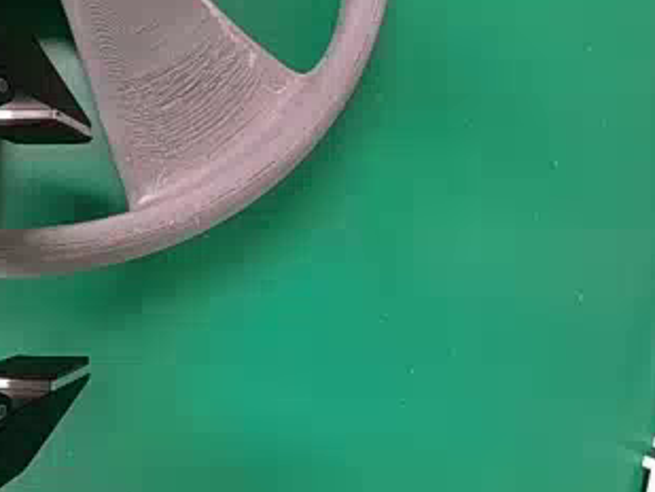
What is the distance between the camera and point 408,382 (mm)? Reply in plain English.

It's 243 mm away.

which of point 160,274 and point 516,90 does the camera see from farther away
Reply in plain English.

That's point 516,90.

Tell me which of point 416,344 and point 560,15 is more distant from the lens. Reply in plain English.

I think point 560,15.

What's the camera's distance to point 450,306 (mm)? Reply in plain English.

It's roughly 257 mm from the lens.

what is distance between point 560,15 and point 450,306
Use mm. Reply in plain English.

199 mm or so.

Based on this photo, what's the distance between point 516,90 and point 416,344 (mm)? Reply in plain English.

Roughly 162 mm in a straight line.

Say the depth of point 299,264. Use mm. Reply in plain English.

Around 215 mm.

